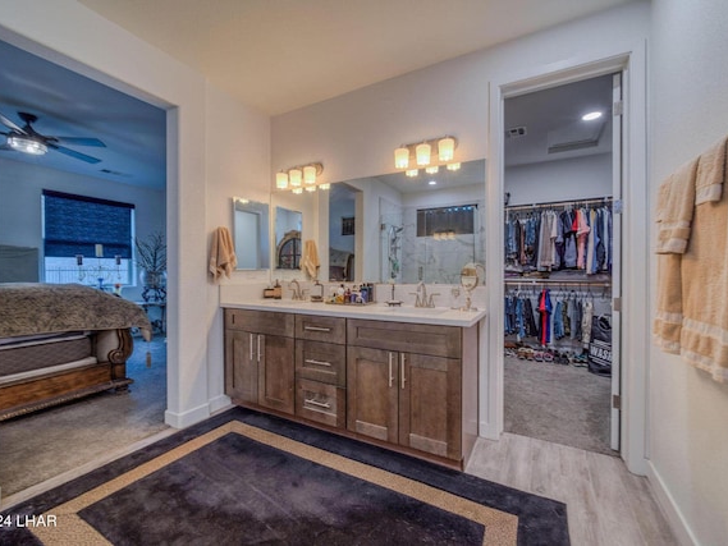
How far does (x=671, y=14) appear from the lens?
151 centimetres

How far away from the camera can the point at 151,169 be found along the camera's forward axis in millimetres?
5192

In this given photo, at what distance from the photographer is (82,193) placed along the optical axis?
5514 millimetres

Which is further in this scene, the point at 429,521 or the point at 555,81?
the point at 555,81

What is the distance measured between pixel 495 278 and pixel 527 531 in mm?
1382

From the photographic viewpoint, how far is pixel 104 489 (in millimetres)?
1736

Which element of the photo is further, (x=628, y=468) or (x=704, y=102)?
(x=628, y=468)

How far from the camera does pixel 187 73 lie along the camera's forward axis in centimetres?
250

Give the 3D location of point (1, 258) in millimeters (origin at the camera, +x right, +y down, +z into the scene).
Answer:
(-5015, -196, 4545)

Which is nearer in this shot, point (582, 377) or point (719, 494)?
point (719, 494)

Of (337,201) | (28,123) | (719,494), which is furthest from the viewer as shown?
(28,123)

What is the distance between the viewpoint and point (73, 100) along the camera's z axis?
3.08m

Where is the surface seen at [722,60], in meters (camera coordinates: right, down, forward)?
(1.31, -0.78, 1.11)

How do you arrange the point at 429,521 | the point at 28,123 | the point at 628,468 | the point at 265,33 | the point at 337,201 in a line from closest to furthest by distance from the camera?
the point at 429,521
the point at 628,468
the point at 265,33
the point at 337,201
the point at 28,123

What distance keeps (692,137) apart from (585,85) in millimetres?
1727

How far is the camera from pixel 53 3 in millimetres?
1817

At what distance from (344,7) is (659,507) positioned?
3.22m

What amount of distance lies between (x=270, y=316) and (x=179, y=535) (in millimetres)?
1328

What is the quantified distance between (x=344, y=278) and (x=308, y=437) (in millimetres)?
1301

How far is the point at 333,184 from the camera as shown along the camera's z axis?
292cm

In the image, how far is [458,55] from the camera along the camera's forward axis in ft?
7.59

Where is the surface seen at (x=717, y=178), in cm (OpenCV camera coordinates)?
(114, -30, 98)

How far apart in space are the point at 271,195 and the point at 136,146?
7.92 ft
